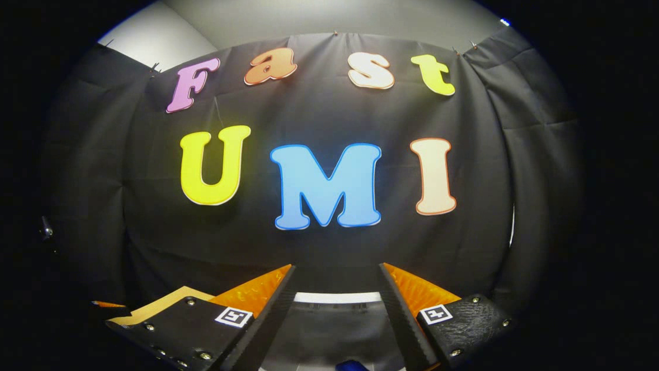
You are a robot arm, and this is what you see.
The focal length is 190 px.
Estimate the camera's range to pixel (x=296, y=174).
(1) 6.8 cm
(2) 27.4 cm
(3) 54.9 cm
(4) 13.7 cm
(3)

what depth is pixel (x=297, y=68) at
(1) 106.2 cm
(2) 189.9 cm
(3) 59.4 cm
(3)

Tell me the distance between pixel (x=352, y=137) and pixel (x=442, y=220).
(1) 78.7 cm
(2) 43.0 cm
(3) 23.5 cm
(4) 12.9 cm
(2)

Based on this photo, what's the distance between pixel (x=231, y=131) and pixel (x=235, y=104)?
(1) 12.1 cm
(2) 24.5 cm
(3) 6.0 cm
(1)

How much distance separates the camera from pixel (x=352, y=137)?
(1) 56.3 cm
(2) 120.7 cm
(1)

